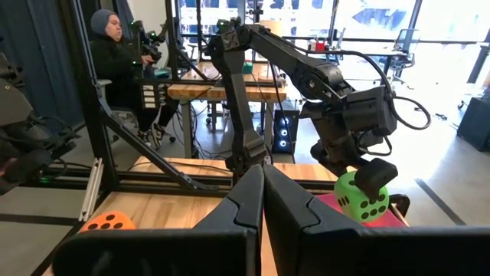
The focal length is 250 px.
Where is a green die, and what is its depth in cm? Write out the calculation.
Pixel: (363, 209)
Endpoints: (335, 186), (385, 210)
Apparent span = sqrt((385 - 335)^2 + (210 - 186)^2) = 55 px
Real span ≈ 9.7 cm
Distance = focal length * real span / apparent span = 250 * 9.7 / 55 = 44.1 cm
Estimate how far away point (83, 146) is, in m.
2.558
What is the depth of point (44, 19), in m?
2.454
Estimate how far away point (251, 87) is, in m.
1.668
